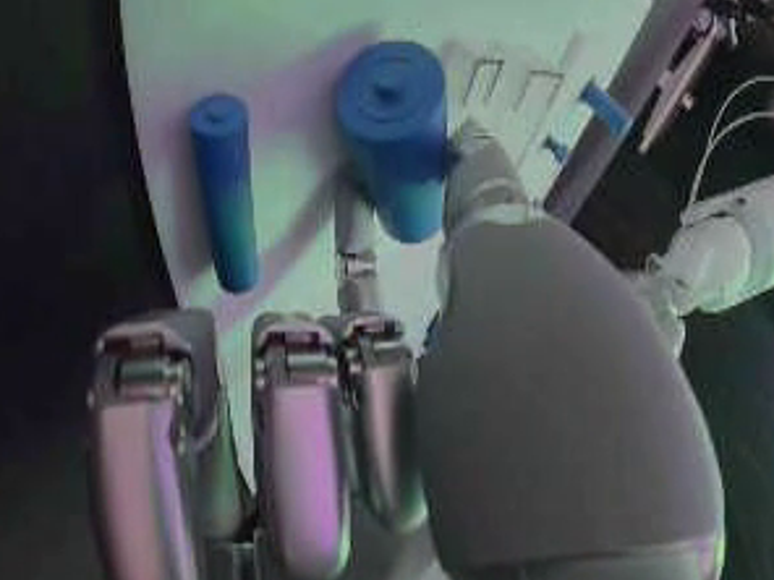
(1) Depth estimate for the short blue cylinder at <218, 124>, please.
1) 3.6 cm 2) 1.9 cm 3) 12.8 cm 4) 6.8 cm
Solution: 4
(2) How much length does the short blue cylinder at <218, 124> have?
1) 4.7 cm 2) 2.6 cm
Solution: 1
